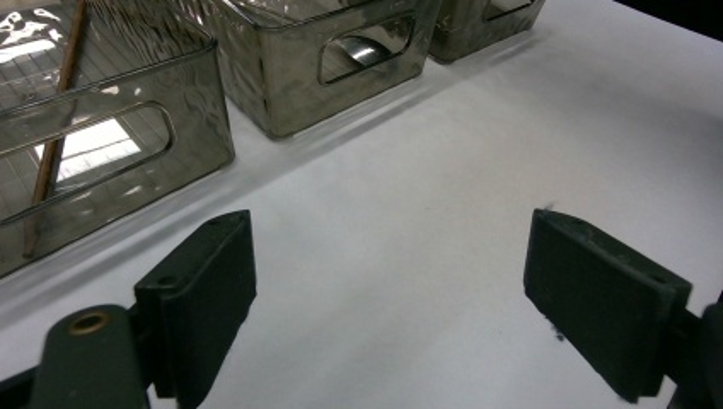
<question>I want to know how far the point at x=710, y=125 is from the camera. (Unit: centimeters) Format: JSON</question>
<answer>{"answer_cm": 31.5}</answer>
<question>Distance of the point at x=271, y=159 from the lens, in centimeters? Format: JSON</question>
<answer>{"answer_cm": 23.5}</answer>
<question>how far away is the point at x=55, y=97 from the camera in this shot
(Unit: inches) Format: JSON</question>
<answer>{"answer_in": 5.4}</answer>
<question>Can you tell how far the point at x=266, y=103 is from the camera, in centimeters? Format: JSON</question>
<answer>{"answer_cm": 22.3}</answer>
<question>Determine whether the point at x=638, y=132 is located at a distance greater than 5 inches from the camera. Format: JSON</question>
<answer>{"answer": true}</answer>
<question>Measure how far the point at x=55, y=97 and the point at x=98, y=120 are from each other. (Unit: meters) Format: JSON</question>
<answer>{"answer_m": 0.017}</answer>
